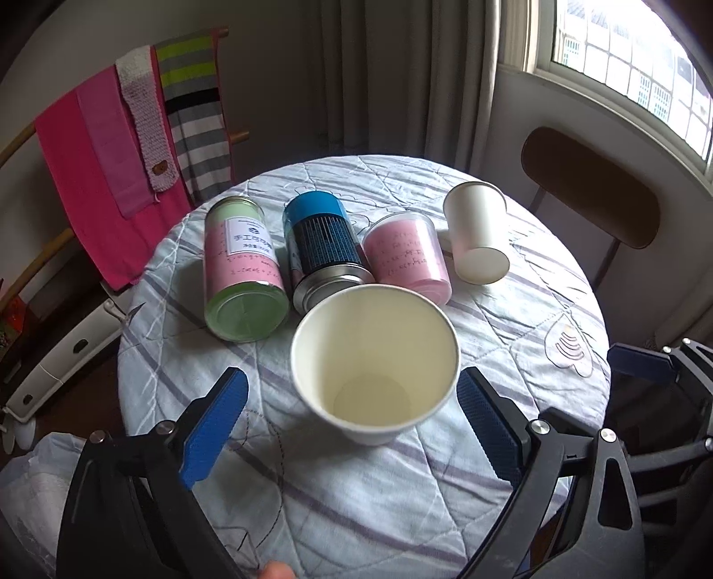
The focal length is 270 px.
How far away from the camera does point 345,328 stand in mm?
145

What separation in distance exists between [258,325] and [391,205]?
227mm

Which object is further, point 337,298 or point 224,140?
point 224,140

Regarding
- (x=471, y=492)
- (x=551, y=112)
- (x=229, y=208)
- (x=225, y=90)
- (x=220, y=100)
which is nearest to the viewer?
(x=471, y=492)

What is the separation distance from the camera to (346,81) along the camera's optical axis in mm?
856

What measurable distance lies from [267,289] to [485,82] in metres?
0.790

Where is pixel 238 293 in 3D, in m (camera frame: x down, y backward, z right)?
(0.000, -0.176, -0.076)

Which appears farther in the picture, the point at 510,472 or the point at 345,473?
the point at 345,473

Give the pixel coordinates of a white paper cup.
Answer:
(374, 365)

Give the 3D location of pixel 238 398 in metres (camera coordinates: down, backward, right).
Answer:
(0.044, -0.101, -0.046)

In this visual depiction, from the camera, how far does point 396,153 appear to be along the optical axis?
99.0cm

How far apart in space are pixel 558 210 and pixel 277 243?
0.803m

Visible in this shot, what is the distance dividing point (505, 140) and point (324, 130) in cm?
88.6

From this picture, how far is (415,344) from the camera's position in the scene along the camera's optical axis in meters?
0.139

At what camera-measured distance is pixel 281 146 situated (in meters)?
1.265

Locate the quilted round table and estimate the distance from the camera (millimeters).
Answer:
[513,339], 205 millimeters

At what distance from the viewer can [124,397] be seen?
175 mm

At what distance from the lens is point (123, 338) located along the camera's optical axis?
21.7cm

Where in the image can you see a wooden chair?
(588, 201)

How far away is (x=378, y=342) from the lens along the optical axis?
0.154 m
